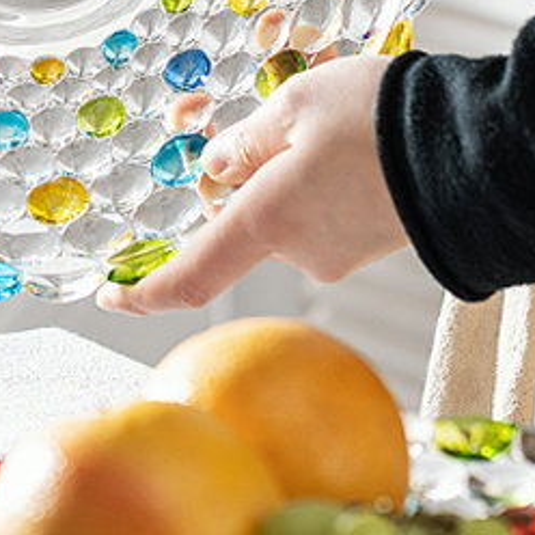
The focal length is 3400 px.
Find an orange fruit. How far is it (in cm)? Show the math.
Pixel: (296, 406)
Edges: (184, 341), (406, 473)
Size in the image = sqrt((406 - 184)**2 + (473 - 341)**2) = 258 px
Actual size ~ 8.3 cm
Distance from the camera = focal length * actual size / size in the image = 3400 * 8.3 / 258 = 109.4 cm
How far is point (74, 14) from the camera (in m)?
1.254
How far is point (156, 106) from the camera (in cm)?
120.7
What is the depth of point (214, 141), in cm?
117.2
